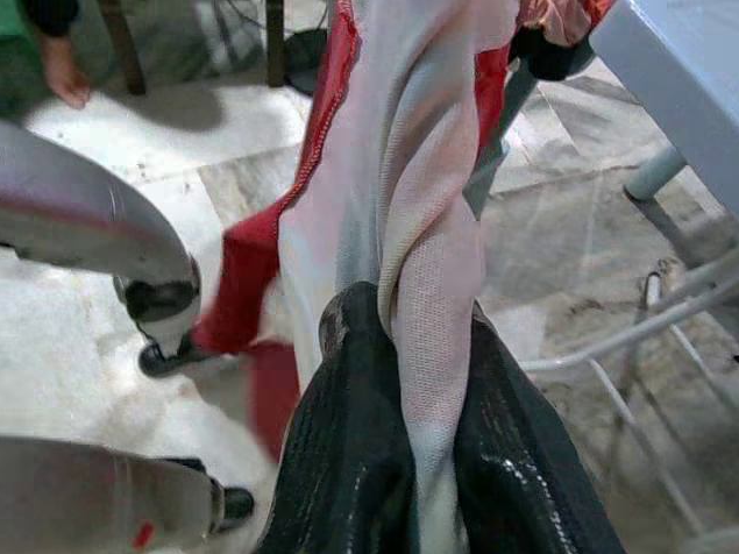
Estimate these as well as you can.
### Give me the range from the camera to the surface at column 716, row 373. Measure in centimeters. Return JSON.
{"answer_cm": 101.2}

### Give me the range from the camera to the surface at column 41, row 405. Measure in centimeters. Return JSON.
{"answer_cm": 79.5}

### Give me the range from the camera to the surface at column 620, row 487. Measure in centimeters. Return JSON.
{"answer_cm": 87.2}

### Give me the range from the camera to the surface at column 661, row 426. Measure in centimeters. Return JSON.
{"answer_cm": 93.3}

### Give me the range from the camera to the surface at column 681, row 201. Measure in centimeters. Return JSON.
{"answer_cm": 122.0}

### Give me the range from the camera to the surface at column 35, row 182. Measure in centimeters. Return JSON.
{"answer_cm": 33.2}

